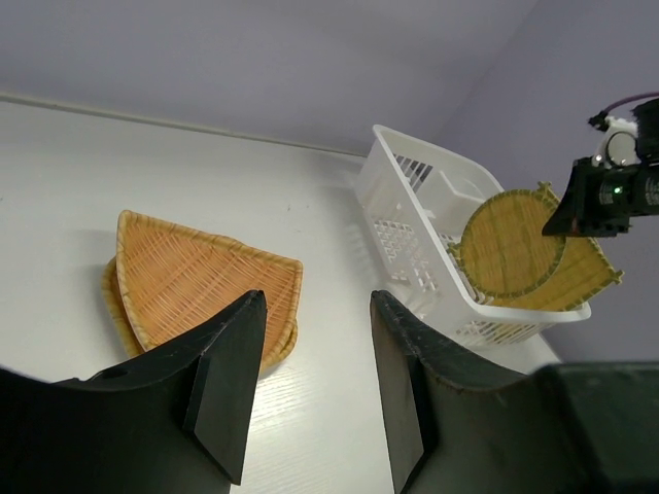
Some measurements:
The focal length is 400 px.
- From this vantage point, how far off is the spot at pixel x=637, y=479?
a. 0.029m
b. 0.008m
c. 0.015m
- a.
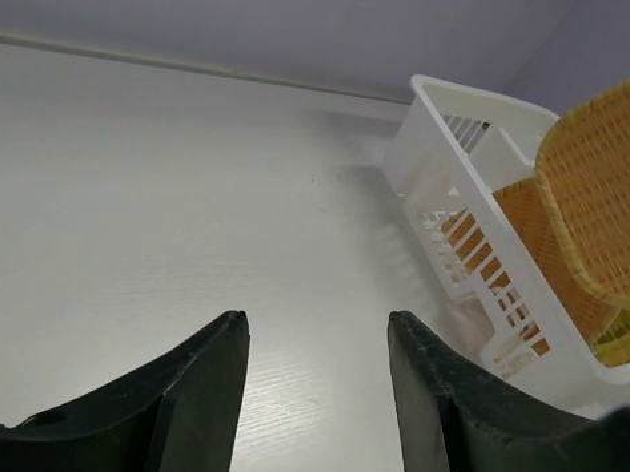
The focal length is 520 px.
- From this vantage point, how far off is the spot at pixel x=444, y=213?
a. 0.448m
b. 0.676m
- b.
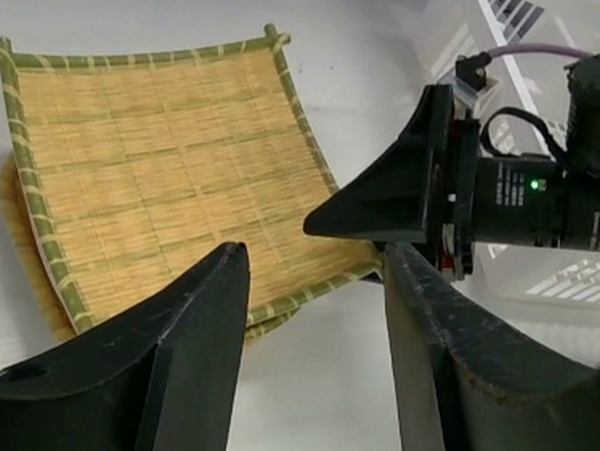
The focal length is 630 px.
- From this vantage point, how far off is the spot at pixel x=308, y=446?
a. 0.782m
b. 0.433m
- b.
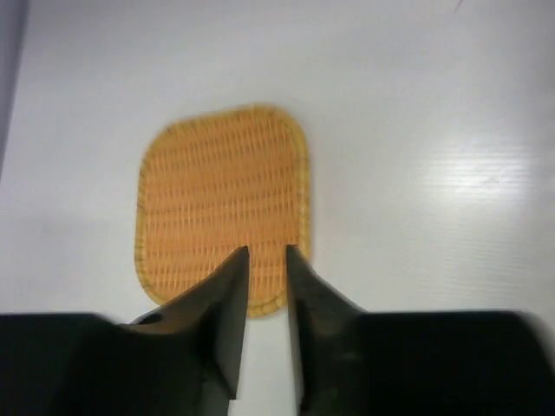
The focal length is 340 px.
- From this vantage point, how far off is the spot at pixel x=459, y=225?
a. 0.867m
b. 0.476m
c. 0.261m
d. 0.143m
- c.
